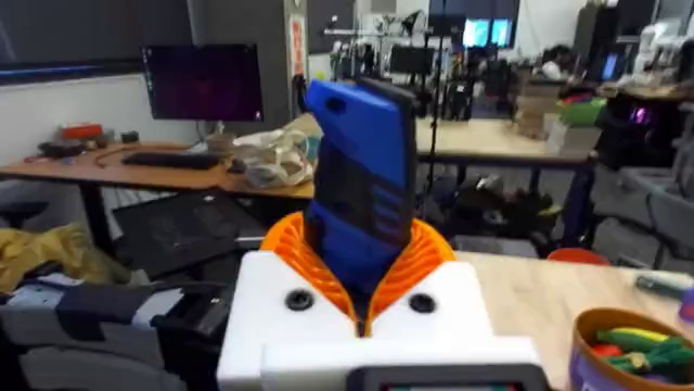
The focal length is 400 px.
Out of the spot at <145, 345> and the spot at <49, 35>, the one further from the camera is the spot at <49, 35>.
